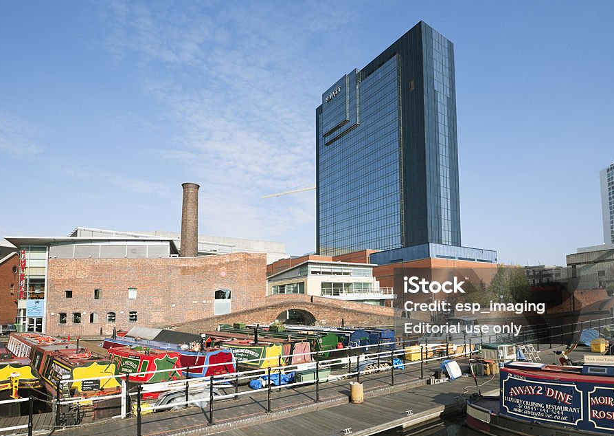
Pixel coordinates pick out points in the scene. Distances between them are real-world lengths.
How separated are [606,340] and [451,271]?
44.5m

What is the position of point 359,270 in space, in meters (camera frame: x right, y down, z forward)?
(7.61, 7.62, 61.85)

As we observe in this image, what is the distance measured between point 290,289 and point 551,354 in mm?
42134

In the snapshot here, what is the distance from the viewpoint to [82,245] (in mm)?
45580

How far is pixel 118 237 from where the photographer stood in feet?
161

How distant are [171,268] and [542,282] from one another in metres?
35.1

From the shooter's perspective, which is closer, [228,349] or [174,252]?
[228,349]

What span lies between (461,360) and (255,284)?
90.3 feet

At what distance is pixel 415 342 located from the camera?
2499 centimetres

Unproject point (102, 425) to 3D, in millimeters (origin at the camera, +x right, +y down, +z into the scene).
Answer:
(-5059, 5148, 10881)

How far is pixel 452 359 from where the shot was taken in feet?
68.0

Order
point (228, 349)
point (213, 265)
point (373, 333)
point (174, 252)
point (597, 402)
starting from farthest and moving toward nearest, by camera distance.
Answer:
point (174, 252)
point (213, 265)
point (373, 333)
point (228, 349)
point (597, 402)

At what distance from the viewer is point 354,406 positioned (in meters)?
13.5

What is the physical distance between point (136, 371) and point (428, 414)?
387 inches

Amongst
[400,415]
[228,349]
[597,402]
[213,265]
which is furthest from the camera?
[213,265]

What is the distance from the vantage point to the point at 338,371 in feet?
63.2

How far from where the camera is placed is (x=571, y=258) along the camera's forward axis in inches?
2198

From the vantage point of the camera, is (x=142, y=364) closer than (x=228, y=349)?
Yes

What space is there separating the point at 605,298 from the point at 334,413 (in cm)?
3416

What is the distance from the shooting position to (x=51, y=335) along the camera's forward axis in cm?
4143

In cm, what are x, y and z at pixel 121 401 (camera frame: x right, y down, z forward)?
(-511, 507, 1206)

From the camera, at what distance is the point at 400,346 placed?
24194 millimetres
